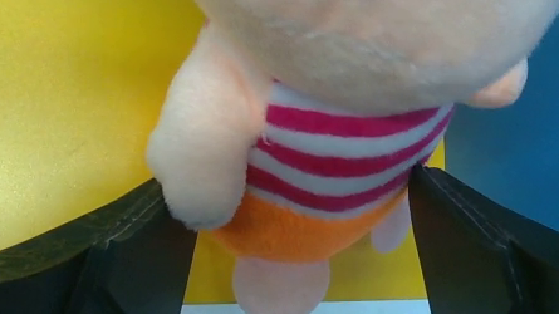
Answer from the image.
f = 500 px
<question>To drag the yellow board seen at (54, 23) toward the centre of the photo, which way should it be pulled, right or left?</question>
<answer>right</answer>
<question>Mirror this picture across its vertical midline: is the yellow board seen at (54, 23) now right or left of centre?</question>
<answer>right</answer>
